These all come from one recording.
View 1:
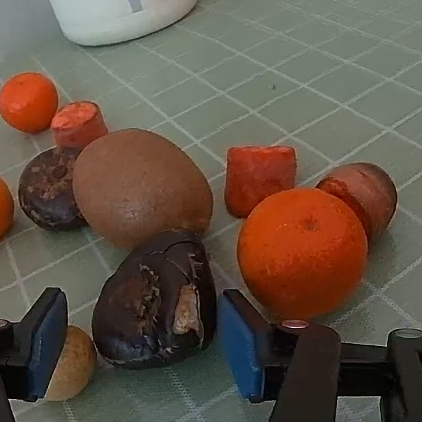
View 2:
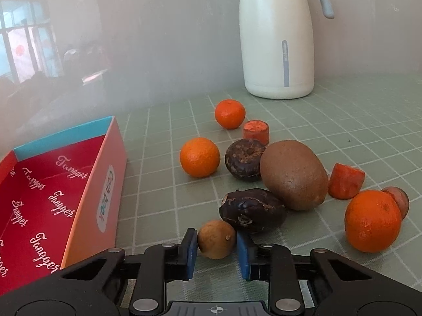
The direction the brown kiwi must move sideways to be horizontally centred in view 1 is right.
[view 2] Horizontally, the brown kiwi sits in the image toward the right.
